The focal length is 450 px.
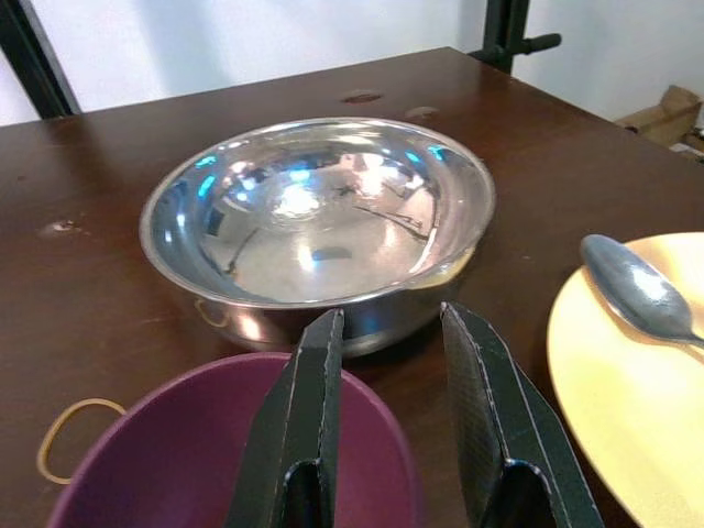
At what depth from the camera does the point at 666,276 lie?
9.76 inches

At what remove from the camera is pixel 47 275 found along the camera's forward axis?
0.313 m

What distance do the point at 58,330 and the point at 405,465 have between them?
0.778 ft

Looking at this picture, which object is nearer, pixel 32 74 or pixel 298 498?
pixel 298 498

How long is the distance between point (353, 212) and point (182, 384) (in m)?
0.162

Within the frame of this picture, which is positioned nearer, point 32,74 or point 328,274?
point 328,274

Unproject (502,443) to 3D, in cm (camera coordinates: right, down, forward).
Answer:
(2.2, 2.8, 6.7)

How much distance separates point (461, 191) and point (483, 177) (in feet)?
0.053

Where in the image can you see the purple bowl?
(198, 461)

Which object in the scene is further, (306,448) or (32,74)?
(32,74)

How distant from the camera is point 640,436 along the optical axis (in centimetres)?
18.8

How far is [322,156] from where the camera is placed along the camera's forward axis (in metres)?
0.297

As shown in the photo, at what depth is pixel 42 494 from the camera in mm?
195

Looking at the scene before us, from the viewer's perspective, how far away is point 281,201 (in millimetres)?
298

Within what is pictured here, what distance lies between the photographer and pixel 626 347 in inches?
8.74

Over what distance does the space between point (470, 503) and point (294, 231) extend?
0.229 metres

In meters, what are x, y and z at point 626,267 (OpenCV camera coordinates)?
(0.149, 0.004, 0.244)

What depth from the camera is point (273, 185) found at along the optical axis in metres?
0.298
